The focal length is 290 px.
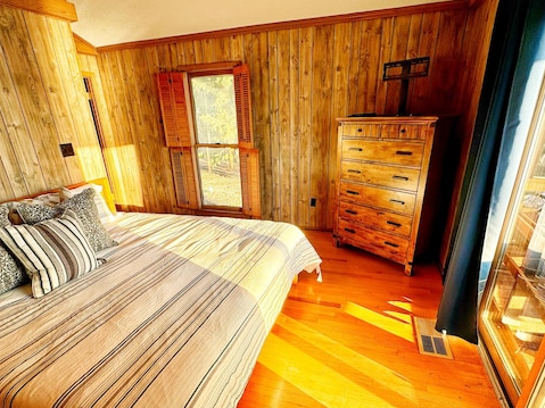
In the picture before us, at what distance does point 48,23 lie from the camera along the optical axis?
2.38 metres

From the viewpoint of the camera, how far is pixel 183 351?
1020mm

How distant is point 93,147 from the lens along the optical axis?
2741mm

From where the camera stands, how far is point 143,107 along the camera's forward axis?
13.6 ft

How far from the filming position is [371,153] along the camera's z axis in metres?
2.68

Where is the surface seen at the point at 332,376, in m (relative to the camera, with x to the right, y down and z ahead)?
(0.35, 1.00, 1.55)

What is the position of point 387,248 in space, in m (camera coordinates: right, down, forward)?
(1.10, 0.44, 2.69)

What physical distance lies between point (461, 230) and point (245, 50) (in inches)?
120

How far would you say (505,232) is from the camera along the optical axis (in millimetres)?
1669

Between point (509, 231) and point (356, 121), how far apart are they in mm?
1513

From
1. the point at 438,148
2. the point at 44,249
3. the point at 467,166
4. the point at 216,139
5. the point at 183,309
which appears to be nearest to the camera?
the point at 183,309

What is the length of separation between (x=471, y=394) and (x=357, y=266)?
4.65 feet

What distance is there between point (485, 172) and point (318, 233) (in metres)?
2.19

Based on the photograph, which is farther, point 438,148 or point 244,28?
point 244,28

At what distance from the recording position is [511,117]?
1449 mm

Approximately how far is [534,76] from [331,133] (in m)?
2.13

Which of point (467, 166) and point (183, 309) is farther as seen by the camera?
point (467, 166)

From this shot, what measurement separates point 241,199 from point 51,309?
2804 millimetres

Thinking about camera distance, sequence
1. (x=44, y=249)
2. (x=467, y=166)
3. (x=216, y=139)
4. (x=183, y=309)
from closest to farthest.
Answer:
1. (x=183, y=309)
2. (x=44, y=249)
3. (x=467, y=166)
4. (x=216, y=139)

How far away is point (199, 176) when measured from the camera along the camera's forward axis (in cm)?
417

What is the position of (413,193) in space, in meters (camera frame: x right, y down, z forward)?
(1.20, -0.07, 2.44)

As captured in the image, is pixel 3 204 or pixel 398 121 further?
pixel 398 121

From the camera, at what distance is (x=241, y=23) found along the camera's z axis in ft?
11.1
